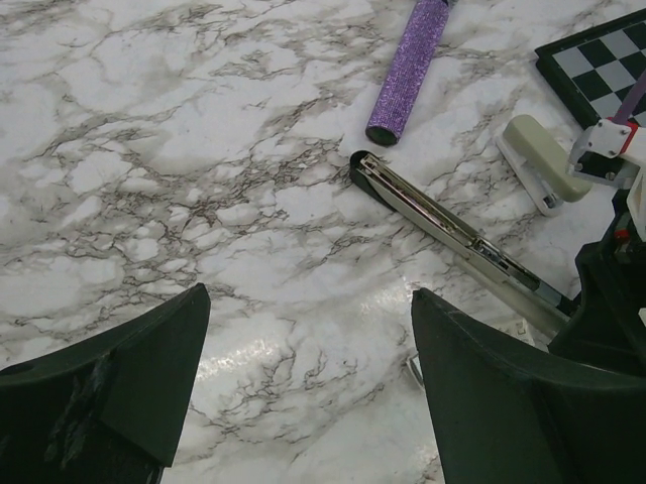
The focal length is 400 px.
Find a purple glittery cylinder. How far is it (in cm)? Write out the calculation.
Pixel: (429, 17)
Endpoints: (392, 64), (423, 77)
Apparent span = sqrt((423 - 392)^2 + (77 - 64)^2) = 34 px
Actual span: about 3.7 cm
Distance = focal length * actual span / apparent span = 400 * 3.7 / 34 = 43.5 cm
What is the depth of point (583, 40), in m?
0.465
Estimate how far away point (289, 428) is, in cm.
32.8
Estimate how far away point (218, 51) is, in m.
0.444
